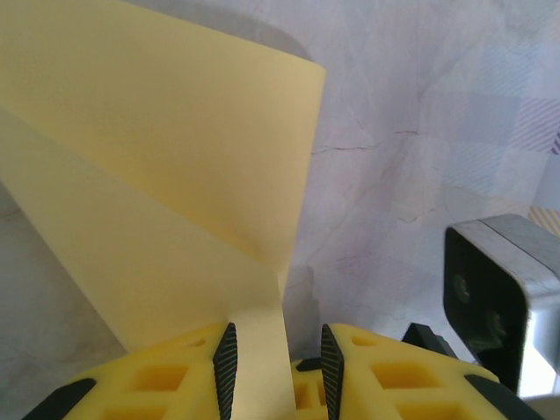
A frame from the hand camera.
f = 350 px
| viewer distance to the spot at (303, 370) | 13.4 centimetres |
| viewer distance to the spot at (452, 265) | 11.7 centimetres |
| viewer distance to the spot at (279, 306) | 11.9 centimetres |
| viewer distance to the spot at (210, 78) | 8.0 centimetres |
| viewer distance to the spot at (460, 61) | 18.3 centimetres |
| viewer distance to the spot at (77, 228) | 6.8 centimetres |
